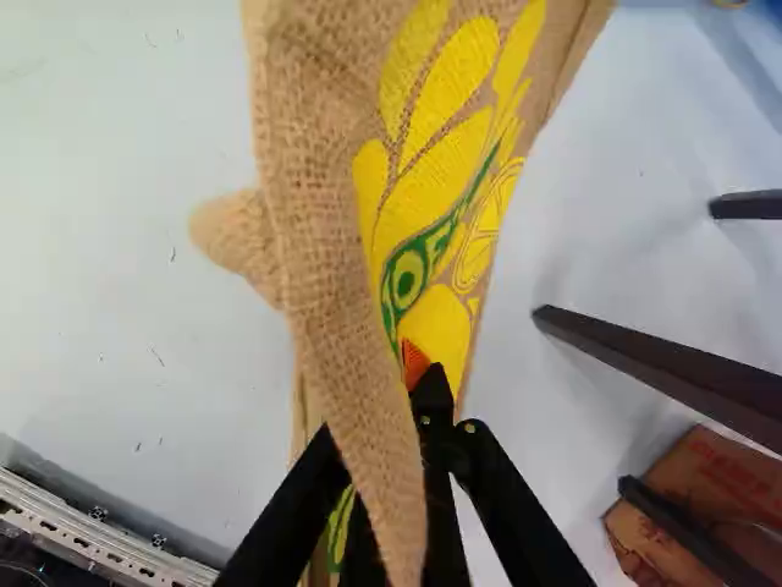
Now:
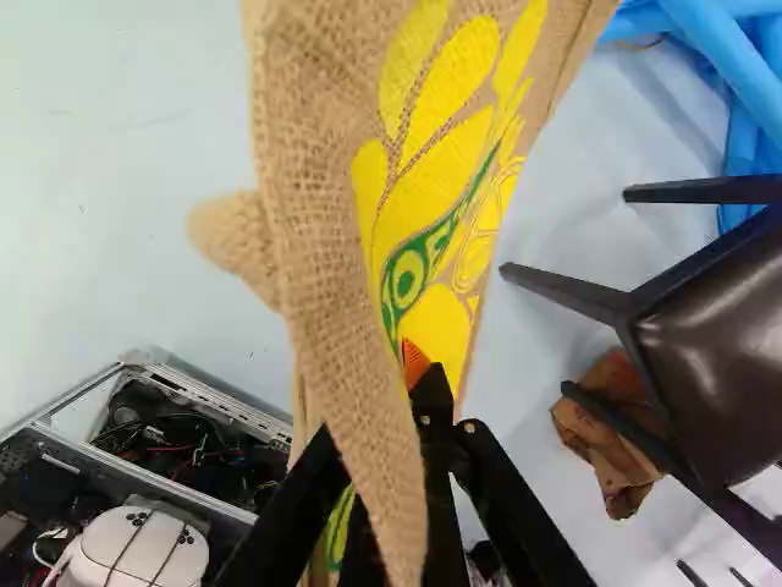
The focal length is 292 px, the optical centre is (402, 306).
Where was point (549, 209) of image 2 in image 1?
[606, 226]
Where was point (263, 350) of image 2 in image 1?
[156, 442]
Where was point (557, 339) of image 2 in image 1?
[614, 417]
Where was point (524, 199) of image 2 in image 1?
[571, 211]
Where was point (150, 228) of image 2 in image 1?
out of view
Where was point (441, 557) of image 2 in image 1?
on the gripper
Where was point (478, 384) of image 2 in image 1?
hidden
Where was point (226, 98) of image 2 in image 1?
[95, 43]
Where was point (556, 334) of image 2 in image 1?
[613, 410]
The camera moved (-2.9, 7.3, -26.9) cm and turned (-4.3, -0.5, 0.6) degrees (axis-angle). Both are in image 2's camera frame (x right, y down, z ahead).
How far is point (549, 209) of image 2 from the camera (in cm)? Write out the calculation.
Same point in image 1: (606, 226)
Lens distortion: small
Without the rotation = (606, 226) rotated by (4.3, 0.5, -0.6) degrees = (614, 199)
Disparity in x = 614 − 549 = 65 px
Pixels from centre = 614 − 402 = 212 px
Depth = (focal length × move right − pixels from centre × move ahead) ÷ disparity = (292 × (-2.9) − 212 × (-26.9)) ÷ 65 = (-846.8 − (-5702.8)) ÷ 65 = 4856 ÷ 65 = 74.7 cm
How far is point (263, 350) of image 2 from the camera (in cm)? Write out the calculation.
Same point in image 1: (156, 442)
Lens distortion: small
Without the rotation = (156, 442) rotated by (4.3, 0.5, -0.6) degrees = (169, 418)
Disparity in x = 169 − 263 = -94 px
Pixels from centre = 169 − 402 = -233 px
Depth = (focal length × move right − pixels from centre × move ahead) ÷ disparity = (292 × (-2.9) − (-233) × (-26.9)) ÷ (-94) = (-846.8 − 6267.7) ÷ (-94) = -7114.5 ÷ (-94) = 75.7 cm
